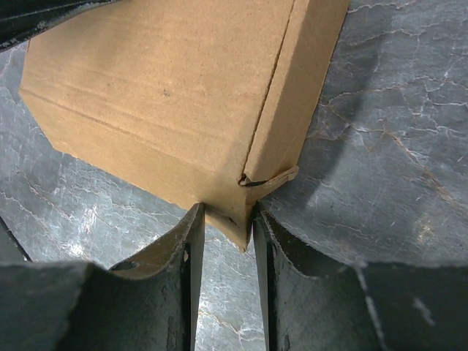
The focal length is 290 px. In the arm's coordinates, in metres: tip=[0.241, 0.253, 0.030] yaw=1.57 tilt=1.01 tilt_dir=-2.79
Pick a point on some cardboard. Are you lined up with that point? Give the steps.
Cardboard: at (187, 98)
Where the gripper would land if it went straight down: (228, 210)
Error right in the image ~ -0.001 m
Error up in the image ~ 0.051 m
Image right, in the arm's axes = (cos(yaw), sin(yaw)) = (cos(1.57), sin(1.57)) = (0.001, 1.000)
Image up, in the arm's axes = (-sin(yaw), cos(yaw)) = (-1.000, 0.001)
Move = error right * image right + error up * image up = -0.001 * (0.001, 1.000) + 0.051 * (-1.000, 0.001) = (-0.051, -0.001) m
Target = tip + move = (0.241, 0.253) + (-0.051, -0.001) = (0.190, 0.252) m
Length of the move = sqrt((-0.051)**2 + (-0.001)**2) = 0.051 m
Lined up (within 0.02 m)? 0.051 >= 0.02, so no
